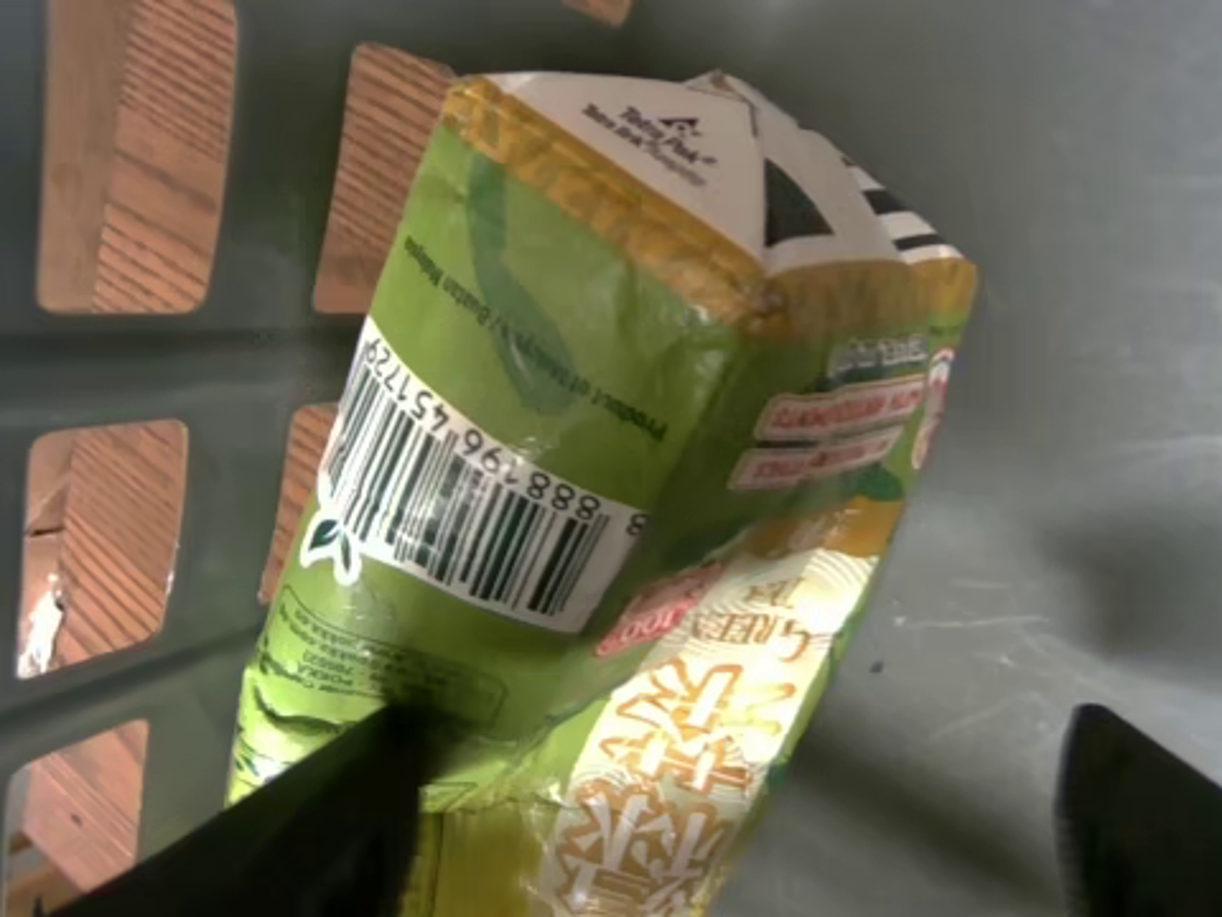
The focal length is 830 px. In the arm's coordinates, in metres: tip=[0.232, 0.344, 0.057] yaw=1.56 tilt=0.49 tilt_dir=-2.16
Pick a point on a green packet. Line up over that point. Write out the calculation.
Green packet: at (640, 408)
Spot straight below the gripper: (763, 697)
Offset right in the image ≈ 0.003 m
Offset up in the image ≈ 0.043 m
Image right, in the arm's axes = (cos(yaw), sin(yaw)) = (cos(1.56), sin(1.56)) = (0.011, 1.000)
Image up, in the arm's axes = (-sin(yaw), cos(yaw)) = (-1.000, 0.011)
Move = offset right × image right + offset up × image up = 0.003 × (0.011, 1.000) + 0.043 × (-1.000, 0.011) = (-0.043, 0.003) m
Target = tip + move = (0.232, 0.344) + (-0.043, 0.003) = (0.189, 0.347) m
Length of the move = √((-0.043)² + 0.003²) = 0.043 m
Lined up before moving (within 0.02 m)? 0.043 ≥ 0.02, so no
